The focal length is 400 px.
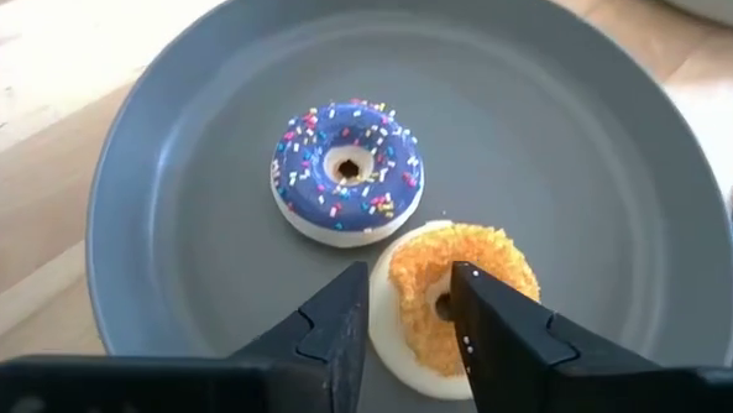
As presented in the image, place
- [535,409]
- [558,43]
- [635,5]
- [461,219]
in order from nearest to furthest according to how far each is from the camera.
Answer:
[535,409]
[461,219]
[558,43]
[635,5]

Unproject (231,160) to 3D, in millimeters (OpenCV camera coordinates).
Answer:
(-47, -16, 138)

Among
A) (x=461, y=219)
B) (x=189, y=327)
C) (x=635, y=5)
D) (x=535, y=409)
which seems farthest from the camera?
(x=635, y=5)

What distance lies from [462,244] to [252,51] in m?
0.108

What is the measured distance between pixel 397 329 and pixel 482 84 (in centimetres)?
11.1

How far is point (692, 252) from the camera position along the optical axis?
0.130m

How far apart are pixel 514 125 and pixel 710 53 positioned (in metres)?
0.118

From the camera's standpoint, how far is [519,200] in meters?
0.146

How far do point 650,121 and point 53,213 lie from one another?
21.1cm

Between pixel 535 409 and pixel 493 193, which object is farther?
pixel 493 193

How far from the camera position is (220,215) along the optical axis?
0.428 ft

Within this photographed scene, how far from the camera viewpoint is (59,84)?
0.486 ft

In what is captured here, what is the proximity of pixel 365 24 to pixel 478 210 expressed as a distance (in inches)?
3.61

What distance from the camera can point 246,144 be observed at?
142mm

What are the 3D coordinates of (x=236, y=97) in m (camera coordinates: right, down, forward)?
(-0.048, -0.040, 0.147)

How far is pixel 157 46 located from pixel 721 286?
8.46 inches

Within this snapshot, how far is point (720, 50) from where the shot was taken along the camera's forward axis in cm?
19.4

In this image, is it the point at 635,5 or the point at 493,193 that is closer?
the point at 493,193

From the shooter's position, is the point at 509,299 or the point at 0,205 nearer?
the point at 509,299

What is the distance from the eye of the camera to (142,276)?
4.46 inches

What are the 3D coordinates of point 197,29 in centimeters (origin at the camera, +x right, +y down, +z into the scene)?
(-6.0, -6.2, 14.0)

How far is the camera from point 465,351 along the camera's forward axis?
0.300ft

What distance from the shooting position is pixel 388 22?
17.0 cm
